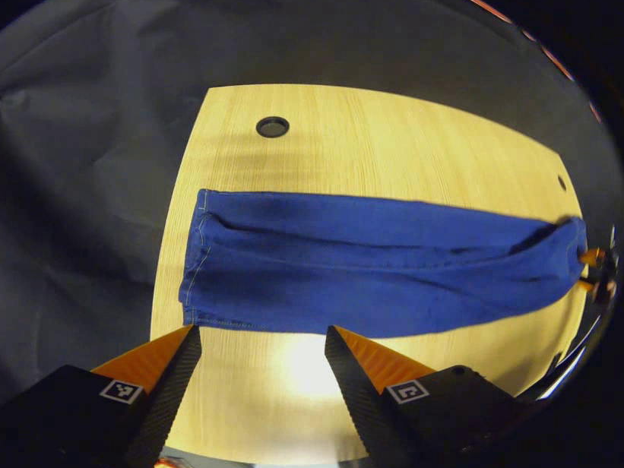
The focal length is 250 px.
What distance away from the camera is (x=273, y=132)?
350 mm

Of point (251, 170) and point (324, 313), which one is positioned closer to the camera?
point (324, 313)

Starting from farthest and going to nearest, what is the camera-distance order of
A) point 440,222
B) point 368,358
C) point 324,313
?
point 440,222
point 324,313
point 368,358

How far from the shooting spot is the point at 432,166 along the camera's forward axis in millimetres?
351

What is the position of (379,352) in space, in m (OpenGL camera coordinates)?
(0.039, -0.069, -0.111)

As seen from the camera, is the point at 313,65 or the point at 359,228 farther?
the point at 313,65

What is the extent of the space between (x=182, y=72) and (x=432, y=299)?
567 millimetres

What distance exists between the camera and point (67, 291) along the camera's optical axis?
0.311 meters

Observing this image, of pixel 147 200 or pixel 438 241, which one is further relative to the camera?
pixel 147 200

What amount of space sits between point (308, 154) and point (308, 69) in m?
0.230

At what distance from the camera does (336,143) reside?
0.349m

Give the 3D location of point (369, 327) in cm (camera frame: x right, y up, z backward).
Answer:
(6.7, -11.4, -24.3)

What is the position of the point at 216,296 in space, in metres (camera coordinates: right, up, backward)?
(-0.099, -0.077, -0.237)

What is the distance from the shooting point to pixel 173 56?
257 mm

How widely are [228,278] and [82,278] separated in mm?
470

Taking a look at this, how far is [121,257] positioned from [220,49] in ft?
2.239

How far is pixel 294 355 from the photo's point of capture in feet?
0.751

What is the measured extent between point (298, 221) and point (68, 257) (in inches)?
20.39

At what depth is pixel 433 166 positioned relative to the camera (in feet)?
1.153

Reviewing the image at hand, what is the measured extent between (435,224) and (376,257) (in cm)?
10.6

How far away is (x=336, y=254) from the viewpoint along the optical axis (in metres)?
0.272

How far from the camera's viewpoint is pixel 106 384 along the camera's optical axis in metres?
0.047

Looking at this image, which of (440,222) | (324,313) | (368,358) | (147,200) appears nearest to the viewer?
(368,358)
